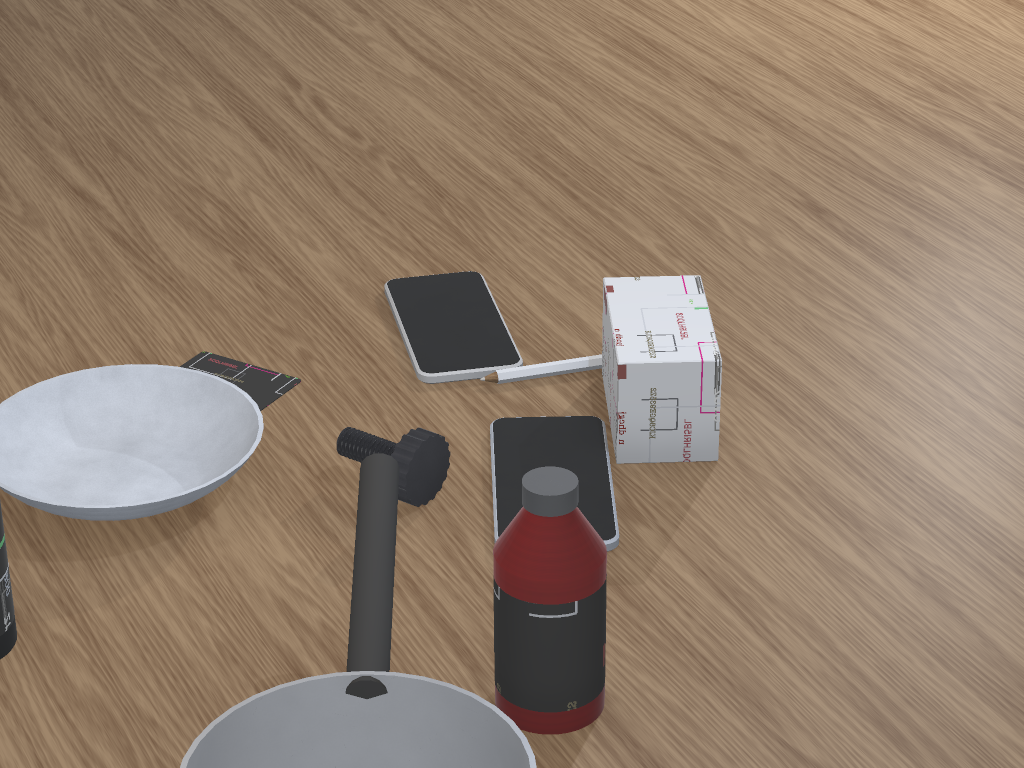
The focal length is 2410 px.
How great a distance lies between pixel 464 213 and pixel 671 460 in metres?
0.415

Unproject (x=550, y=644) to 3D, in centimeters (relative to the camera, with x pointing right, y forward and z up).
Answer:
(2.1, 128.9, -13.9)

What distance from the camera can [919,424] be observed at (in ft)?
5.295

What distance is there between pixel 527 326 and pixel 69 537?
401mm

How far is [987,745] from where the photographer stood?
130.7cm

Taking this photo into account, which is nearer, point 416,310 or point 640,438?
point 640,438

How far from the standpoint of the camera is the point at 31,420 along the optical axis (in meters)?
1.583

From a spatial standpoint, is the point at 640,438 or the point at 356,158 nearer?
the point at 640,438

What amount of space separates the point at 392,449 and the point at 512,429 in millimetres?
103

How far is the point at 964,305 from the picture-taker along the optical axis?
5.798 feet

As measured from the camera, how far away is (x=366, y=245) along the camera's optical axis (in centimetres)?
186.3

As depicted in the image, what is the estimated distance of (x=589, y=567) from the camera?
1277mm

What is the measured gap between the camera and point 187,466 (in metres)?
1.564

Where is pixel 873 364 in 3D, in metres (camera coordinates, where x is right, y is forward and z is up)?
(0.253, 1.688, 0.014)

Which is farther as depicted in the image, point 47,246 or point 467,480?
point 47,246

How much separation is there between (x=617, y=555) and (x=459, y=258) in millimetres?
431

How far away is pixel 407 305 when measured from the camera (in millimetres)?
1755
